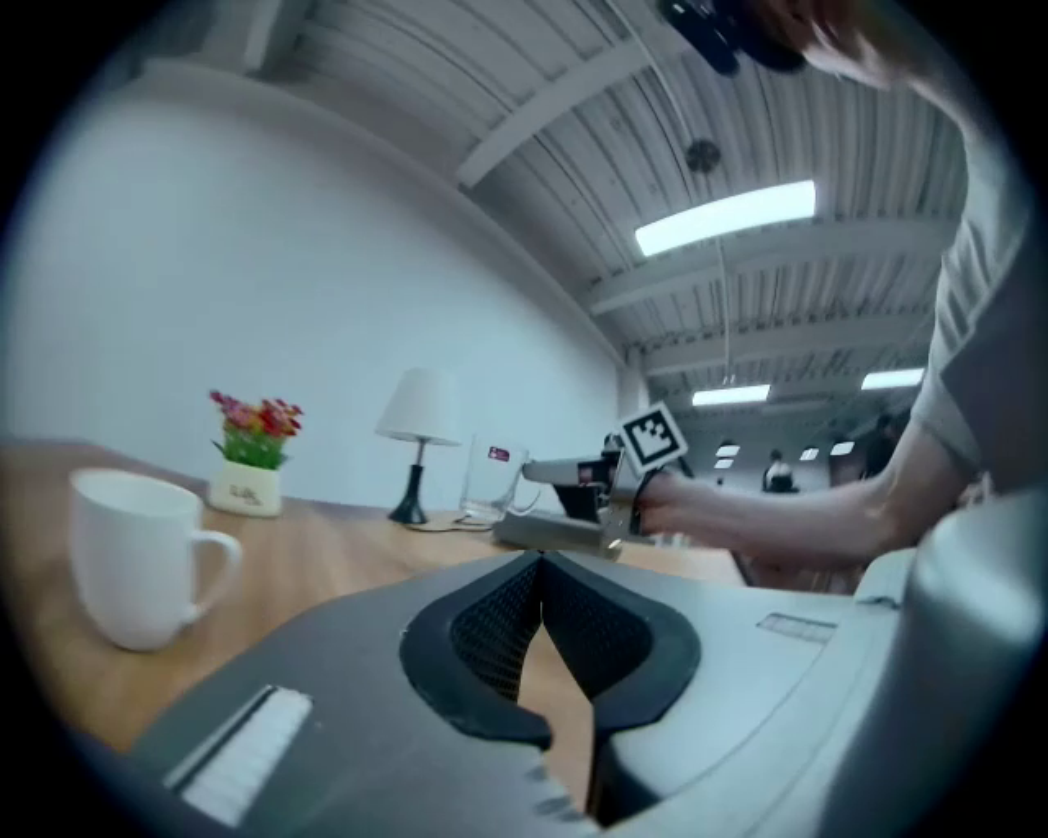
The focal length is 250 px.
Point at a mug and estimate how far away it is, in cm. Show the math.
Pixel: (496, 460)
Opposite edges: (496, 519), (510, 443)
Span in pixels = sqrt((510 - 496)^2 + (519 - 443)^2) = 77 px
Real span ≈ 9.4 cm
Depth = focal length * real span / span in pixels = 250 * 9.4 / 77 = 30.5 cm
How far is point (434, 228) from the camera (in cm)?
124.5
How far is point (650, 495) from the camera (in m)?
0.255
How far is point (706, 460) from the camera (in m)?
3.724
